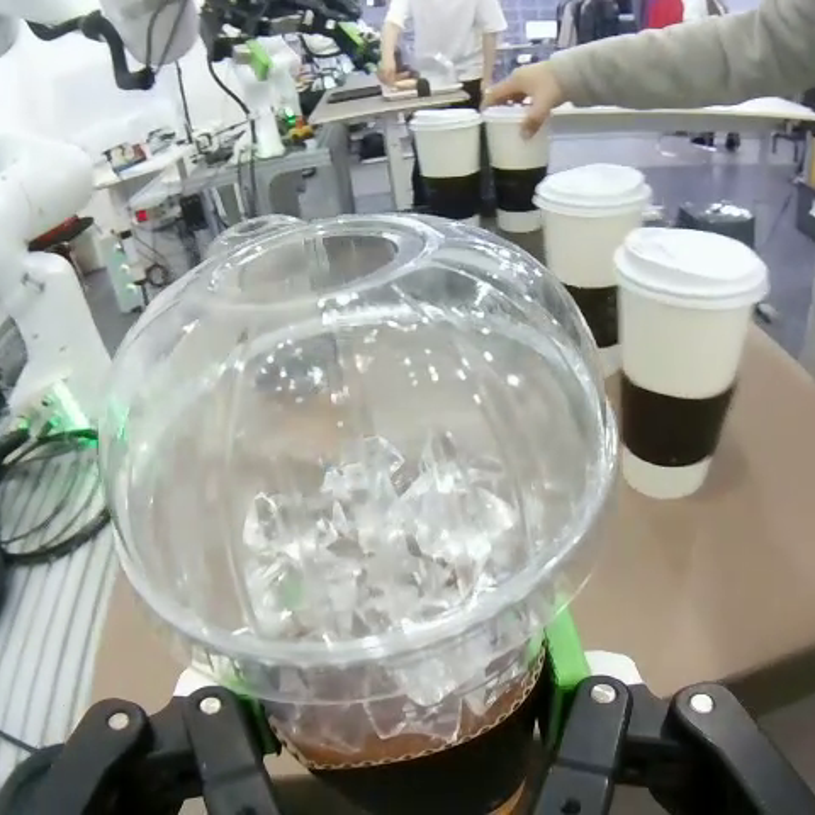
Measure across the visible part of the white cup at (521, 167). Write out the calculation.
Actual span ≈ 7.3 cm
Opposite edges: (492, 172), (548, 164)
Span in pixels = √((548 − 492)² + (172 − 164)²) = 57 px
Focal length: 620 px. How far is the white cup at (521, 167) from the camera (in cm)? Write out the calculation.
Depth = focal length × actual span / span in pixels = 620 × 7.3 / 57 = 79.4 cm
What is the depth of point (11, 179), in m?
0.58
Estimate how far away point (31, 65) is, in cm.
166.2
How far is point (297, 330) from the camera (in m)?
0.10
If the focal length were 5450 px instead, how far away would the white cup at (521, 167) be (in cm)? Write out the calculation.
Depth = focal length × actual span / span in pixels = 5450 × 7.3 / 57 = 698.0 cm
